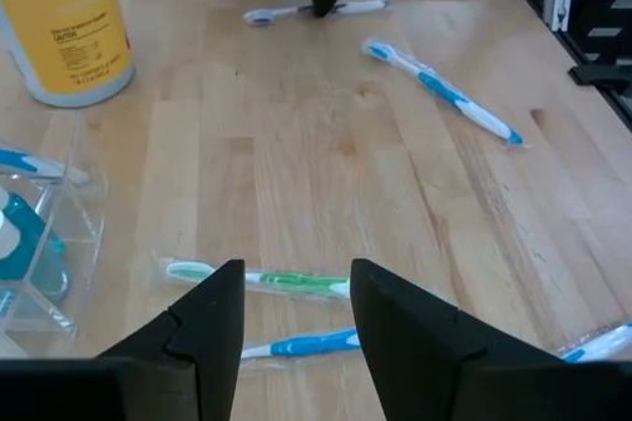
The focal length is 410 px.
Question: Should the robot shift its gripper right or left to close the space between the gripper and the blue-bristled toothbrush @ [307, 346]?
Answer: right

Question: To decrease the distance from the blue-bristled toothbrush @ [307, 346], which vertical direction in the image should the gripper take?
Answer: down

